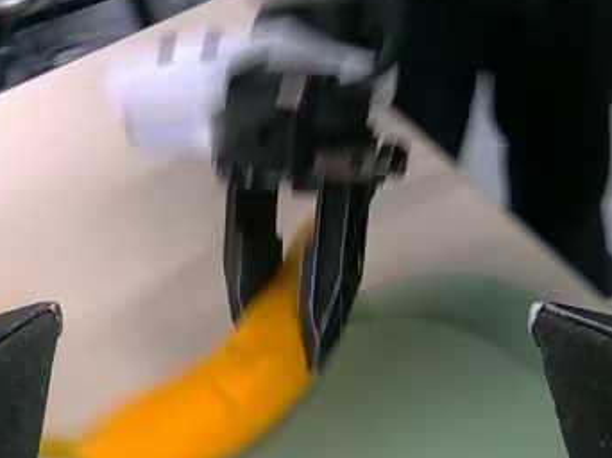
Can you tell how far the surface at (387, 167) is from the camera, in cm?

Approximately 25.0 centimetres

Need the closer of the surface at (578, 412) and the surface at (510, 247) to the camera.

The surface at (578, 412)

How much more distant than the surface at (595, 367) is the surface at (326, 154), in cm?

Approximately 15.0 centimetres

From this vantage point, how far off is the surface at (346, 278), in cm?

Approximately 25.6 centimetres

Less than 50 centimetres between the lens and the surface at (437, 394)? Yes or no?

Yes

Q: distance between the surface at (437, 394) and the surface at (326, 154), in cm?

Approximately 10.6 centimetres

